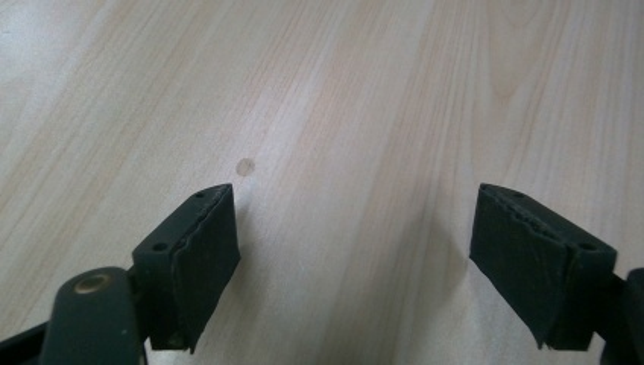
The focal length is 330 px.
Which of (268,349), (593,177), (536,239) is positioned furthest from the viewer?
(593,177)

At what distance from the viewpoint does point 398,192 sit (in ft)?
0.374

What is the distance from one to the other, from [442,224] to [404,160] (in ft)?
0.084

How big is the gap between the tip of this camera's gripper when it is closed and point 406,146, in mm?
30

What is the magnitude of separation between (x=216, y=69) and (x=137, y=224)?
2.45 inches

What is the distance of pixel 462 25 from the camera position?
0.452ft

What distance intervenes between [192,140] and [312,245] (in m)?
0.055

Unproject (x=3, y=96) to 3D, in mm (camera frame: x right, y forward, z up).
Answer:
(-112, 115, 30)

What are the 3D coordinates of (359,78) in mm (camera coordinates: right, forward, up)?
(14, 127, 40)

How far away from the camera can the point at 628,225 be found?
0.379ft

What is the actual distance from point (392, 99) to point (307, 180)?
0.045m

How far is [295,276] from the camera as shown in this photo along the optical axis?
10.4 centimetres

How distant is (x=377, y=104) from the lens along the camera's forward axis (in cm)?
12.4

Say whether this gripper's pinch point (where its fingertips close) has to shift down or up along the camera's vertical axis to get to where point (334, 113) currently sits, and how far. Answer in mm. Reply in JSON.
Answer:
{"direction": "up", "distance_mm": 33}

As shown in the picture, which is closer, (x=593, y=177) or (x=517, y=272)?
(x=517, y=272)

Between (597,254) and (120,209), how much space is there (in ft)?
0.404

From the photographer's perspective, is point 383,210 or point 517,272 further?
point 383,210

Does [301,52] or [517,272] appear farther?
[301,52]

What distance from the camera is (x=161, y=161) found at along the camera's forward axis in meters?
0.112

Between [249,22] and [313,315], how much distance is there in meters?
0.112

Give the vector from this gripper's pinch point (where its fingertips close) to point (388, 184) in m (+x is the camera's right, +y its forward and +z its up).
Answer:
(0.013, 0.001, 0.007)

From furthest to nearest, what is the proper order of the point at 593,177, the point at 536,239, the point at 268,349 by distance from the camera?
the point at 593,177 > the point at 268,349 > the point at 536,239

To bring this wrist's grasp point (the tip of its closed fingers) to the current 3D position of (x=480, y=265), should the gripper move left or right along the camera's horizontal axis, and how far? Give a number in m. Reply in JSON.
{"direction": "right", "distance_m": 0.033}

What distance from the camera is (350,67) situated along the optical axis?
0.419 ft

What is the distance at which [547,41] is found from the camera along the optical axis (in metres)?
0.138

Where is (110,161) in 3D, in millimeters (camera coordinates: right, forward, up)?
(-72, 111, 7)

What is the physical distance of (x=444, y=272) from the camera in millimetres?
107
